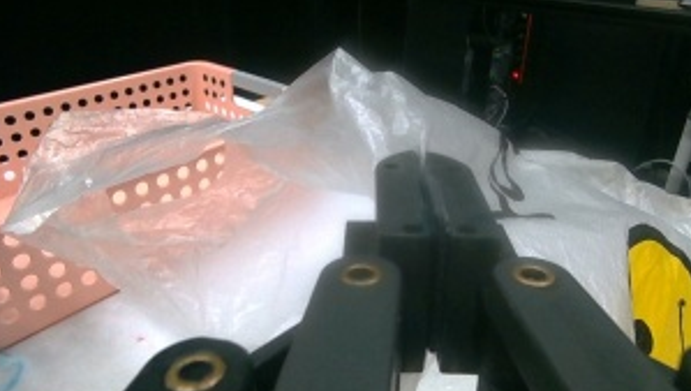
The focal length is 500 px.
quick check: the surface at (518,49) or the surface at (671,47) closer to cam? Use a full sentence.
The nearer to the camera, of the surface at (518,49) and the surface at (671,47), is the surface at (671,47).

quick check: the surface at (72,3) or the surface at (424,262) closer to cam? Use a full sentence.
The nearer to the camera, of the surface at (72,3) and the surface at (424,262), is the surface at (424,262).

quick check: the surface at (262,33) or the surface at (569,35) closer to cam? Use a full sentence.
The nearer to the camera, of the surface at (262,33) and the surface at (569,35), is the surface at (262,33).

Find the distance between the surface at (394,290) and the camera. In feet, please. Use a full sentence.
Relative to the camera, the surface at (394,290) sits at a depth of 0.2 feet.

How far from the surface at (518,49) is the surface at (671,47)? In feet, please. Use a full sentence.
In the real scene, the surface at (671,47) and the surface at (518,49) are separated by 1.9 feet, point to point.

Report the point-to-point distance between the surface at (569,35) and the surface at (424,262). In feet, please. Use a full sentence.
The distance of the surface at (569,35) from the surface at (424,262) is about 6.3 feet.

